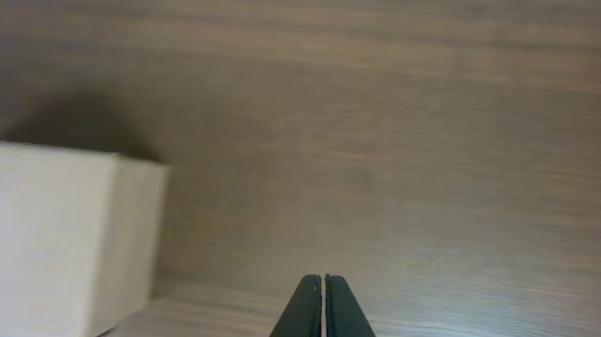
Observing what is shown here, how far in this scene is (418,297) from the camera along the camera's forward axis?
36.6cm

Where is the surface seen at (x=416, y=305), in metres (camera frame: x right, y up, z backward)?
(0.113, -0.133, -0.365)

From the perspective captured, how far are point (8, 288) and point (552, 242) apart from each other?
459 millimetres

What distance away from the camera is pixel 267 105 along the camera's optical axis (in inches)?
15.48

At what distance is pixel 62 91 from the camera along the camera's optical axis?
40.7 cm

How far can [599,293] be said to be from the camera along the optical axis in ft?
1.169

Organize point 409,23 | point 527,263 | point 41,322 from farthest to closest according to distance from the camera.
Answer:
point 409,23, point 527,263, point 41,322

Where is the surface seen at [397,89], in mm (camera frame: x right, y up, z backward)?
(102, 82, -388)

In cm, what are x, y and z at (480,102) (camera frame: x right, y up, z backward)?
(18.8, 6.9, -38.1)

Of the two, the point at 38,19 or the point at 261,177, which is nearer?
the point at 261,177

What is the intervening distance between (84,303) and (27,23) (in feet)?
1.053

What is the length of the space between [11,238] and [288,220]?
0.216 m

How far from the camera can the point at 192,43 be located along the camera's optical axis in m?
0.404

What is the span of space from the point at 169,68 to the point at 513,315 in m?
0.426

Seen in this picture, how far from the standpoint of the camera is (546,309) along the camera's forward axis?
358mm

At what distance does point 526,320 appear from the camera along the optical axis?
1.173ft

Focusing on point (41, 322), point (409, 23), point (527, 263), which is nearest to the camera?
point (41, 322)

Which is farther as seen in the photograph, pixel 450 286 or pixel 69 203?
pixel 450 286

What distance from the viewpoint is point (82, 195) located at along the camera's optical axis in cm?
28.2

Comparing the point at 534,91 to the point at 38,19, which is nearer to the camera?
the point at 534,91

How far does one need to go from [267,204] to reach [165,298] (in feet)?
0.436

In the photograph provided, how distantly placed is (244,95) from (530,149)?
0.983 ft

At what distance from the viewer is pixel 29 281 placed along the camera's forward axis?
0.902ft
